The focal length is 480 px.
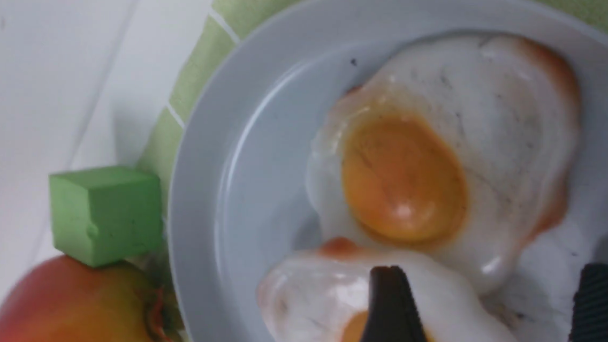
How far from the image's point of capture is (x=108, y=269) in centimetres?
21.4

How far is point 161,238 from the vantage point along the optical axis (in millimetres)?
232

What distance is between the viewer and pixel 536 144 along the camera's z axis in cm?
11.7

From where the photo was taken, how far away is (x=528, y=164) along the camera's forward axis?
118 millimetres

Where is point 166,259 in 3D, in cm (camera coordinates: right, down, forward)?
(-6.6, 4.3, 23.2)

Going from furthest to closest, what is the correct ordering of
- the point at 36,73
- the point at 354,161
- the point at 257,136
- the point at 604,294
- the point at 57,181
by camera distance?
1. the point at 36,73
2. the point at 57,181
3. the point at 257,136
4. the point at 354,161
5. the point at 604,294

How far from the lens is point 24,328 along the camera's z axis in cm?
18.7

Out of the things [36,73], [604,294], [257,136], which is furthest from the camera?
[36,73]

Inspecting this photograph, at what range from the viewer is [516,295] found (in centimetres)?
13.1

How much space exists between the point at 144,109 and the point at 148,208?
45mm

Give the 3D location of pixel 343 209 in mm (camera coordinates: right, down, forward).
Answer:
(12, 12, 152)

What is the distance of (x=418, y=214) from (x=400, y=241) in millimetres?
11

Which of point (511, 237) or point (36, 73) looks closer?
point (511, 237)

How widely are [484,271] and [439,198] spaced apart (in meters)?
0.024

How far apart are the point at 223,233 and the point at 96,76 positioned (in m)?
0.106

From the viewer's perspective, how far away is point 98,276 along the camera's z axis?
0.208 m

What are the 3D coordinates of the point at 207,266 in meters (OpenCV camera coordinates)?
(-0.040, 0.040, 0.201)

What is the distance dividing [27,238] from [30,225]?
1.6 centimetres

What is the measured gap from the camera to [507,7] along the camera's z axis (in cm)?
10.8

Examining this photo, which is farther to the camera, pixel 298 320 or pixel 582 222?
pixel 298 320

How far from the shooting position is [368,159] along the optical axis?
5.50 inches

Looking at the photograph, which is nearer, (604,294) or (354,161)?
(604,294)

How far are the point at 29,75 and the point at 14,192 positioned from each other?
0.284 feet
